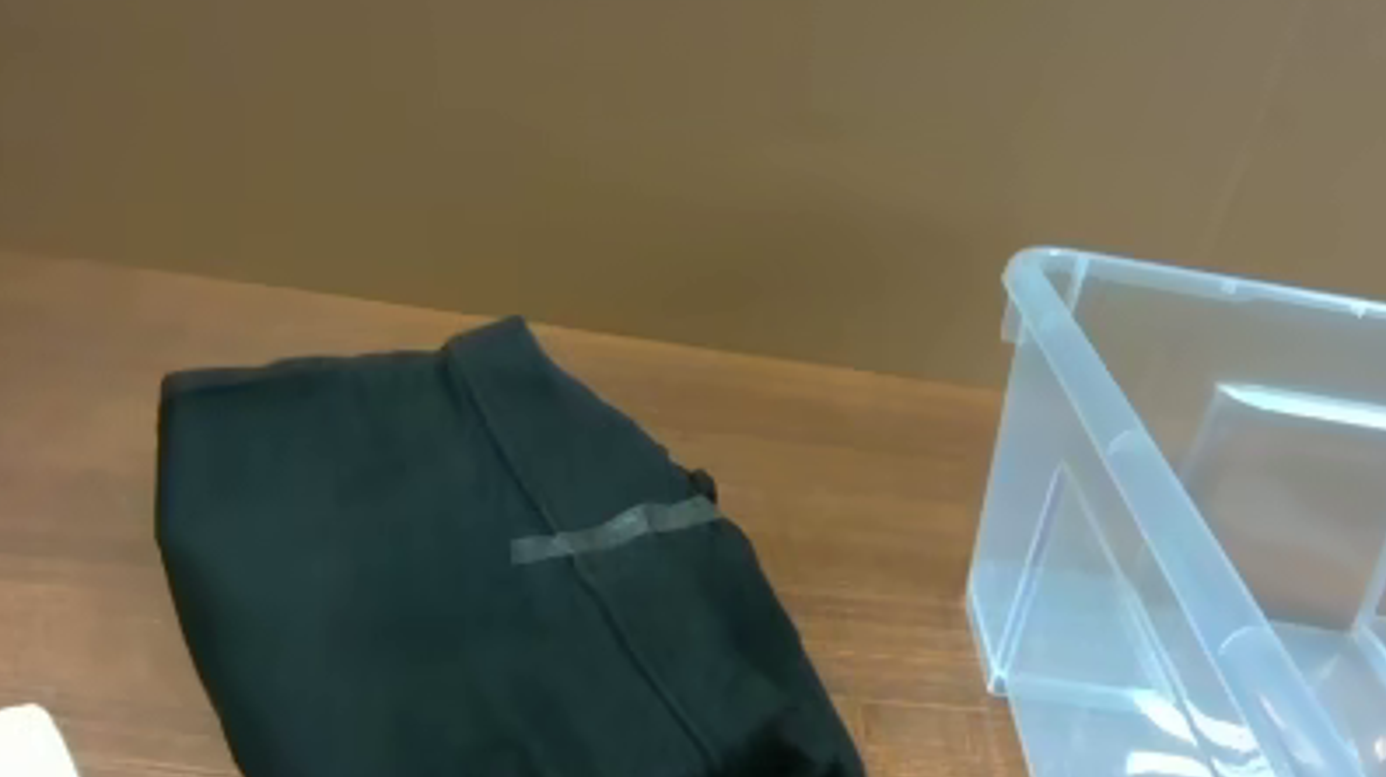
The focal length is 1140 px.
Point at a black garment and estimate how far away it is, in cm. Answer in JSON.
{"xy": [537, 729], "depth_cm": 29.7}
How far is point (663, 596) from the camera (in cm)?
34.2
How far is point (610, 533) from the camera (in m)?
0.363
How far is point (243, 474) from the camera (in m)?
0.374
